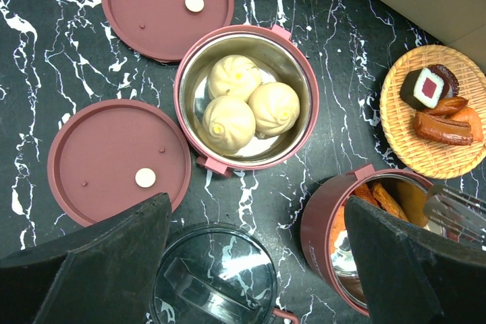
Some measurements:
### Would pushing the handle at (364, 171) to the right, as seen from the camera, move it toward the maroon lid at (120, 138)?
no

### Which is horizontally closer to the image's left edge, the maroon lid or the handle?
the maroon lid

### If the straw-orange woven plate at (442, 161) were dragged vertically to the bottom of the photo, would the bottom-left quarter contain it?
no

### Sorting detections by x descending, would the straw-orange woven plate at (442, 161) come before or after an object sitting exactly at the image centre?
before

